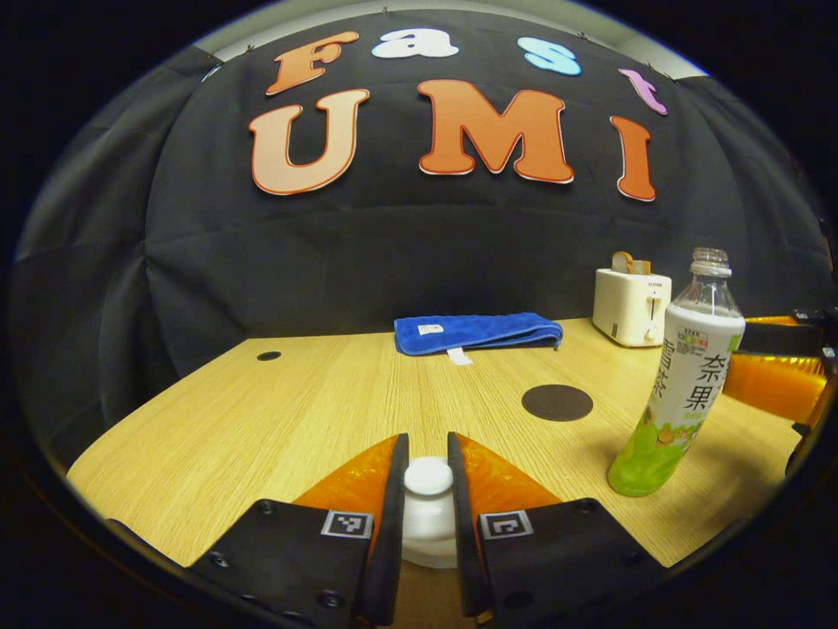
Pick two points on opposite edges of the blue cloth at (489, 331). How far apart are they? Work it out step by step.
Actual size: about 33.4 cm
Edges: (394, 337), (561, 327)
Size in pixels = sqrt((561 - 394)^2 + (337 - 327)^2) = 167 px
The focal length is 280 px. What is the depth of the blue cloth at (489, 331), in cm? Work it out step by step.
Distance = focal length * actual size / size in pixels = 280 * 33.4 / 167 = 56.0 cm
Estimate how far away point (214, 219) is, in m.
0.493
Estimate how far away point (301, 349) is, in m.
0.566
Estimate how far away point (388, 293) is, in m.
0.604
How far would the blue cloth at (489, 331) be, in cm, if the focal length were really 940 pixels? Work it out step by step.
Distance = focal length * actual size / size in pixels = 940 * 33.4 / 167 = 188.0 cm
